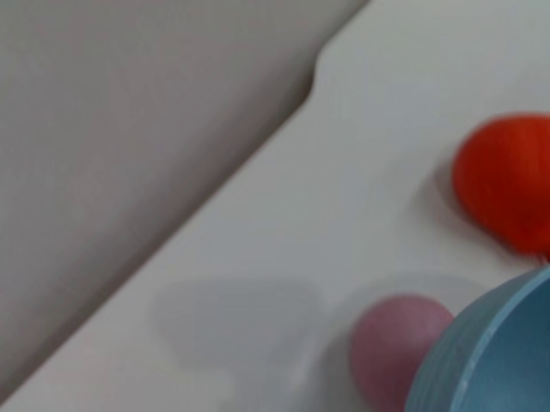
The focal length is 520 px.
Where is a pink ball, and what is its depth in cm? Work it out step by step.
Position in the image: (395, 348)
Opposite edges: (364, 395), (417, 296)
Apparent size = √((417 - 364)² + (395 - 296)²) = 112 px
True size ≈ 6.1 cm
Distance from the camera = focal length · true size / apparent size = 520 · 6.1 / 112 = 28.3 cm
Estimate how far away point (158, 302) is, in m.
0.339
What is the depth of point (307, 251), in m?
0.347
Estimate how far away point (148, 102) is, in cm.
31.3
